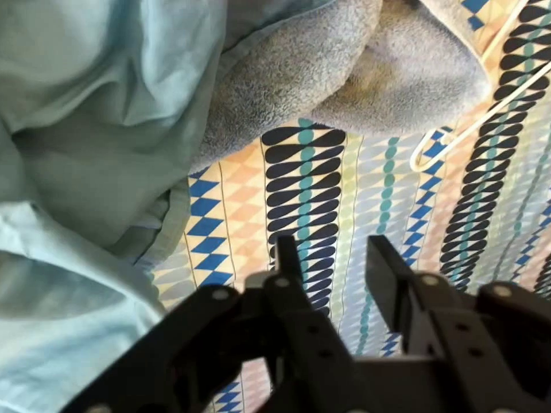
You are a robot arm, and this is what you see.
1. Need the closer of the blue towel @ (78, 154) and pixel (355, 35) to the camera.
Going with the blue towel @ (78, 154).
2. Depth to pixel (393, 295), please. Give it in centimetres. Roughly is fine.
Pixel (393, 295) sits about 14 centimetres away.
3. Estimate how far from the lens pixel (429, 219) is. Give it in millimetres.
Estimated at 638 millimetres.
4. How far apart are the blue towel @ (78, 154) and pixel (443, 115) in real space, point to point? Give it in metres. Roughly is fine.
Roughly 0.33 metres in a straight line.
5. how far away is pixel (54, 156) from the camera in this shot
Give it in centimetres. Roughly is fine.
Pixel (54, 156) sits about 26 centimetres away.
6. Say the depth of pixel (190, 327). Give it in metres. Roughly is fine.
The depth is 0.10 metres.
